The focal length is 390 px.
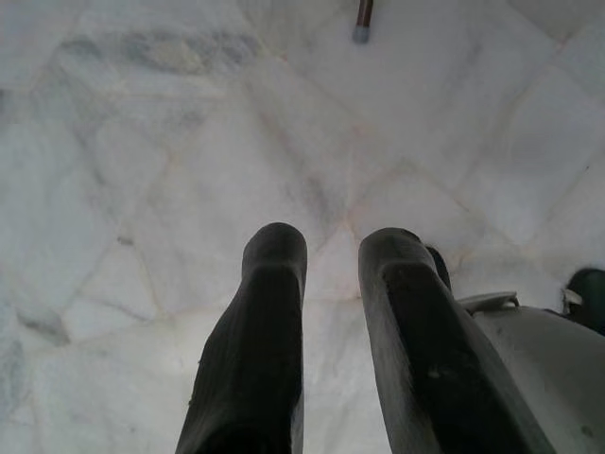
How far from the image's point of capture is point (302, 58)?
2.057 ft

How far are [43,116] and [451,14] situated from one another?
2.392 ft

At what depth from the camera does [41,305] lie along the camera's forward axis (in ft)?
2.343

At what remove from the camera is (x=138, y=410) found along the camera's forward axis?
0.694m

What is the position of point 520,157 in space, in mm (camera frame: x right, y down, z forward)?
(335, -103, 590)

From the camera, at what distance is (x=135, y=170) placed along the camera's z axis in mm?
678

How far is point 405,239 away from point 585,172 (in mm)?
631

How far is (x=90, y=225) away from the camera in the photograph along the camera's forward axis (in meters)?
0.695

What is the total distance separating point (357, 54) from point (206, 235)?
389 mm

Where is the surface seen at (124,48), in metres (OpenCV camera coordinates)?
(-0.317, -0.309, 0.674)

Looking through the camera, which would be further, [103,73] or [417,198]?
[103,73]

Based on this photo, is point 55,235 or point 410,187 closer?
point 410,187

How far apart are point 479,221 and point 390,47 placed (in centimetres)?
30.9

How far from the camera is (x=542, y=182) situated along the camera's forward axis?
23.12 inches

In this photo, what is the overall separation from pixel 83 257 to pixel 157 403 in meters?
0.296

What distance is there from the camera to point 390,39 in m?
0.608

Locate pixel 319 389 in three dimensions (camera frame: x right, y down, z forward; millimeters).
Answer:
(27, 278, 644)

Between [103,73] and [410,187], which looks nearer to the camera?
[410,187]

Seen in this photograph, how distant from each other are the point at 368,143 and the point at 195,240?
33.5 cm

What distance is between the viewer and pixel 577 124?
0.578 meters

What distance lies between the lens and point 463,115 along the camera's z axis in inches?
23.51
